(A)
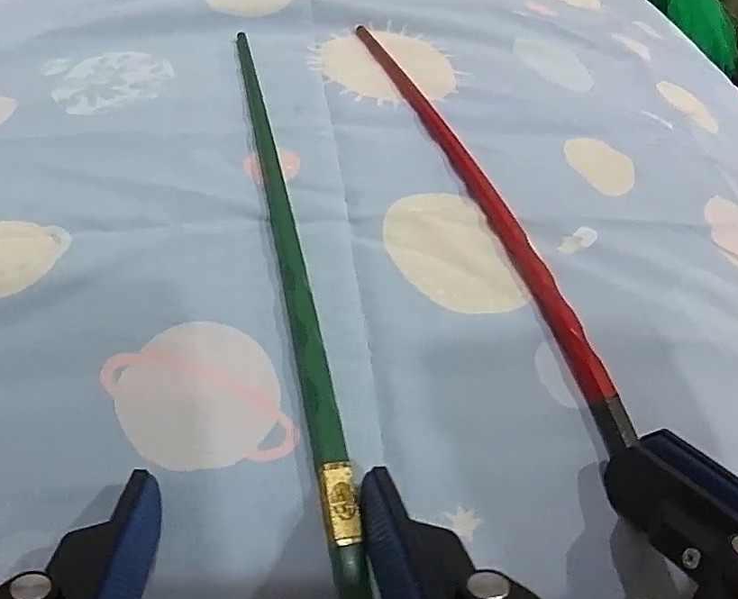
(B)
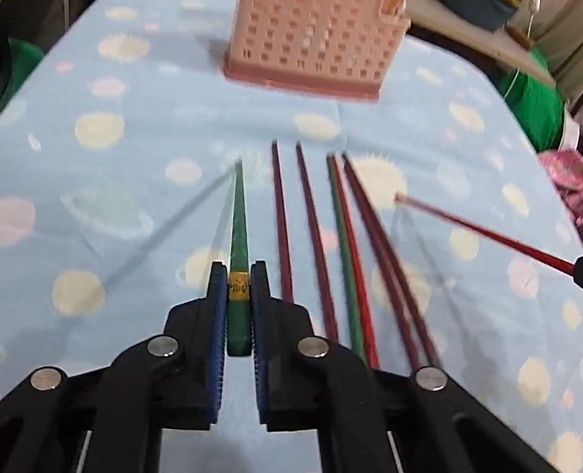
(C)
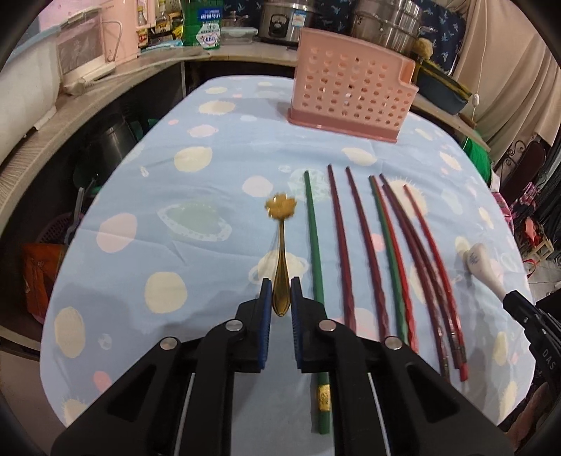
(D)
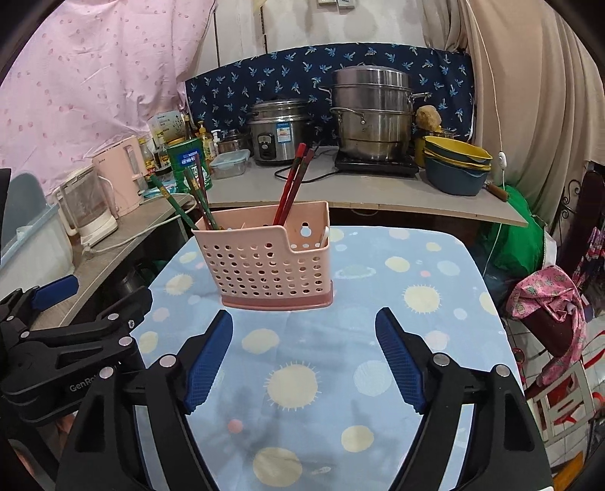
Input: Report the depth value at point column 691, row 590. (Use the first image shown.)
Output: It's about 12.4 centimetres away.
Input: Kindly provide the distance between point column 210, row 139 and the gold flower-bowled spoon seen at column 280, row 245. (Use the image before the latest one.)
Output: ~17.1 centimetres
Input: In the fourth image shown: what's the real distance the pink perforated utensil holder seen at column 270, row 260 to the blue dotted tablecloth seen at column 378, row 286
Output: Estimated: 18.5 centimetres.
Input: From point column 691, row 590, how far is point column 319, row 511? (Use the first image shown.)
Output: About 11.2 centimetres.
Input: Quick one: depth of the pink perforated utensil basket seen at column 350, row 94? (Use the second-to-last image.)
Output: The pink perforated utensil basket seen at column 350, row 94 sits about 24.5 centimetres away.
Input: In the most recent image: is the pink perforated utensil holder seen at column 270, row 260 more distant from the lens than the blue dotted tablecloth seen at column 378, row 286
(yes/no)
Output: No.
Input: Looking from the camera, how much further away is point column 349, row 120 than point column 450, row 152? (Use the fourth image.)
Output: Approximately 13.2 centimetres.
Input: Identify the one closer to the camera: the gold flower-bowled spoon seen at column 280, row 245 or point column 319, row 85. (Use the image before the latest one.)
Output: The gold flower-bowled spoon seen at column 280, row 245 is closer to the camera.
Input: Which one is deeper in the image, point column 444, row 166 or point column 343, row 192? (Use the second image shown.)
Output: It's point column 444, row 166.
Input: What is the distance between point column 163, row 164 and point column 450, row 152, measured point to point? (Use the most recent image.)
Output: It's about 108.6 centimetres.
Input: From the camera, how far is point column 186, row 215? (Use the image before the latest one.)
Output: About 17.8 centimetres from the camera.
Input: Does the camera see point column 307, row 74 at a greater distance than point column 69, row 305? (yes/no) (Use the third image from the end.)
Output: Yes.
